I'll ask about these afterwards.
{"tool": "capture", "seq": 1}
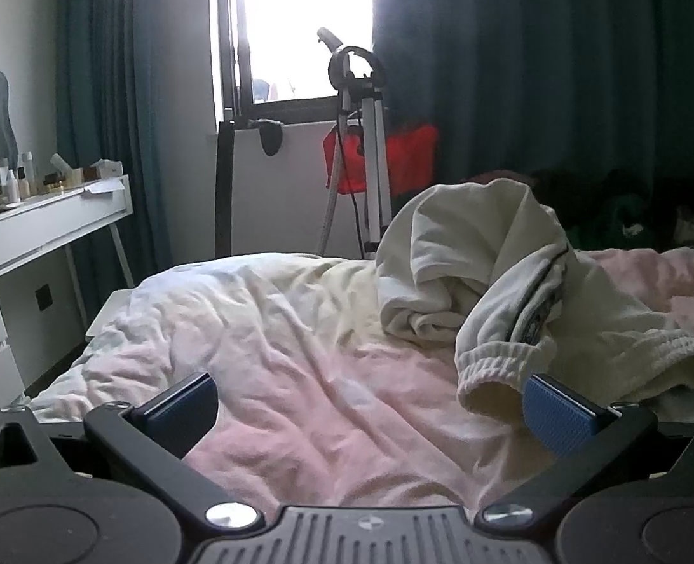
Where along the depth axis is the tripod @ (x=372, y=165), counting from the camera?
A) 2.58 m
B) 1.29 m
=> B)
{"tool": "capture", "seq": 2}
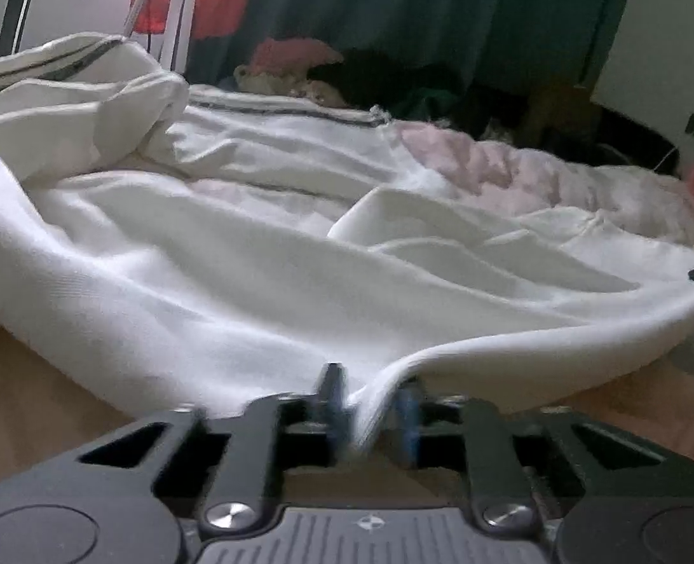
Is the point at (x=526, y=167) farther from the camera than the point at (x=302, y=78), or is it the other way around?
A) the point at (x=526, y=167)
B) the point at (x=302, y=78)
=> B)
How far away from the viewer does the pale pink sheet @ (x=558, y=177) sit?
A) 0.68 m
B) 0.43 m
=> A)
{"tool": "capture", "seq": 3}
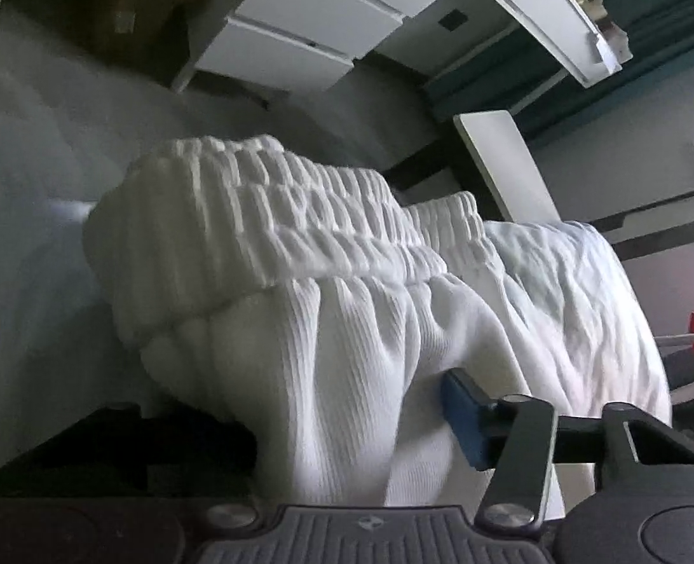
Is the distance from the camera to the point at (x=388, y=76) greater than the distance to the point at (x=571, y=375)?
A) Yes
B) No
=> A)
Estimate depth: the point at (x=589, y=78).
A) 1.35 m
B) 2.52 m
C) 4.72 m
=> A)
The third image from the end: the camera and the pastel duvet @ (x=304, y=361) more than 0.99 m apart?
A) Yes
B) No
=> B)
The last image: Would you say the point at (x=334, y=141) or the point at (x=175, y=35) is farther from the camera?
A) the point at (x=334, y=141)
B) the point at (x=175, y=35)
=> A)
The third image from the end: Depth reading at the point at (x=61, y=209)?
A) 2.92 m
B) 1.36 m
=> B)
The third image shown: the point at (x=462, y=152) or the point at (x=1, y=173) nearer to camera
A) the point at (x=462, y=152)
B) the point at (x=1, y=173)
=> B)
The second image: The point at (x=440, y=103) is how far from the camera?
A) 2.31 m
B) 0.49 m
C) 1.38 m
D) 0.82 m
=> C)
